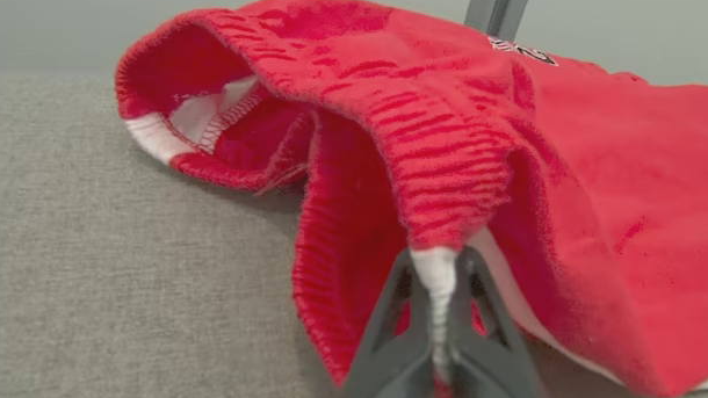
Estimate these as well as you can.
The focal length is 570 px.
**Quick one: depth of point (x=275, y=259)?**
~7.0 inches

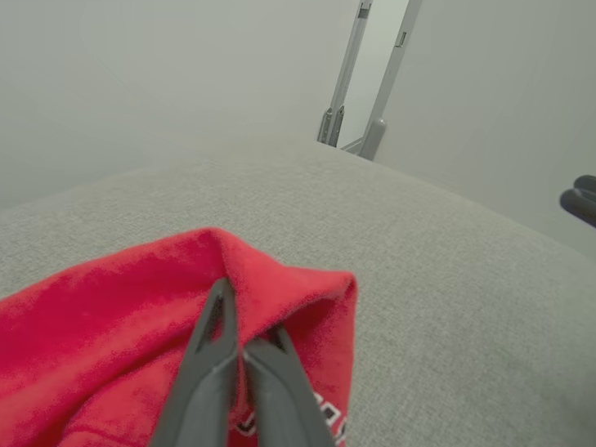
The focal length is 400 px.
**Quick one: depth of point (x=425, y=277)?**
~13.6 inches

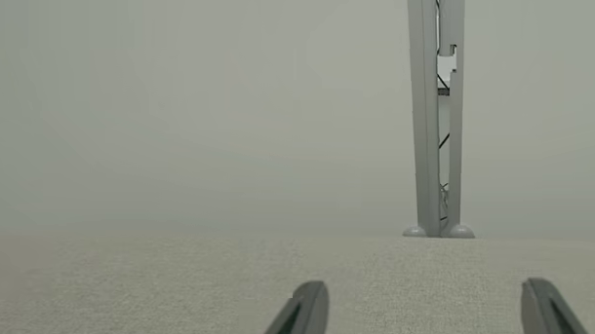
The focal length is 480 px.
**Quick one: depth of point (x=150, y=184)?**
~34.1 inches

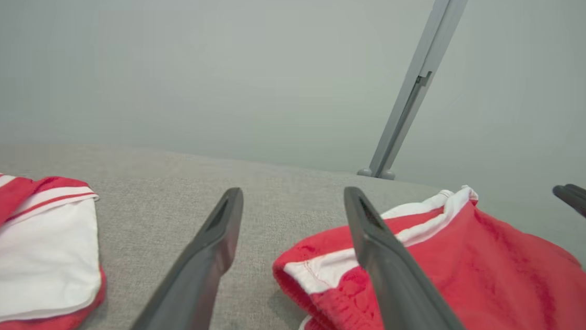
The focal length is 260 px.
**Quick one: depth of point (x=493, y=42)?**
~21.9 inches

